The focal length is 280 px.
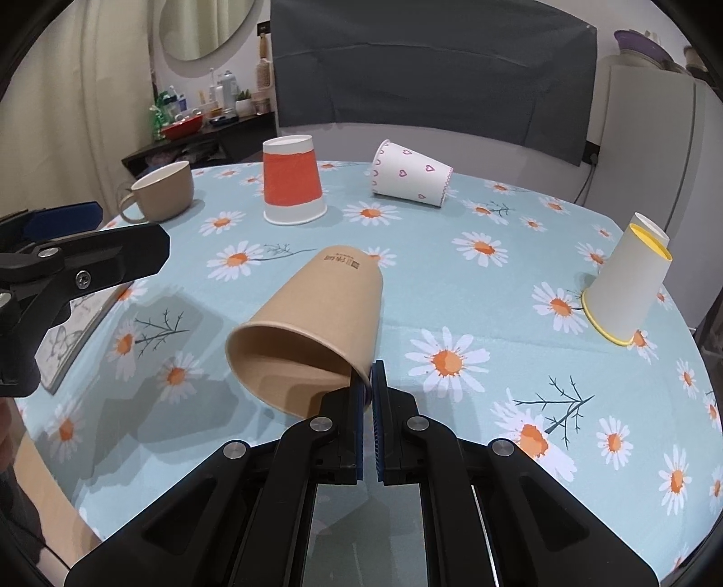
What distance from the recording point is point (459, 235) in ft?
0.911

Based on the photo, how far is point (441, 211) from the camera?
31.7 cm

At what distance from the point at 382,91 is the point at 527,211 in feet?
2.342

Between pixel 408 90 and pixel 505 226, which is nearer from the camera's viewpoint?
pixel 505 226

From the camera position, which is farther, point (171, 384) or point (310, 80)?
point (310, 80)

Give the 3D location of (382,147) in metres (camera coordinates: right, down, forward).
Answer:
(0.027, -0.183, 0.297)

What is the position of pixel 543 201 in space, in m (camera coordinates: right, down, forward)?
(0.318, -0.173, 0.384)

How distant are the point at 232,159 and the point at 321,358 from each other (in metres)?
0.872

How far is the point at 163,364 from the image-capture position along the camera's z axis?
160mm

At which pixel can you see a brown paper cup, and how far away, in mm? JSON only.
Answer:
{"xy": [316, 328], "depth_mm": 104}

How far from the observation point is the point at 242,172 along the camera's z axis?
457 millimetres

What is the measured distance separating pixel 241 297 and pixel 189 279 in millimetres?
71

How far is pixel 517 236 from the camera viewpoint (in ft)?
0.934

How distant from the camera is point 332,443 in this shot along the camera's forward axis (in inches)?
2.92

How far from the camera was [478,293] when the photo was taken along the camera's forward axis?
0.213m

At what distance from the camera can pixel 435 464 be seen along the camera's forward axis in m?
0.061

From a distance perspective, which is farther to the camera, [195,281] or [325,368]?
[195,281]

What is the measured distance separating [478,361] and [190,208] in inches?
16.72
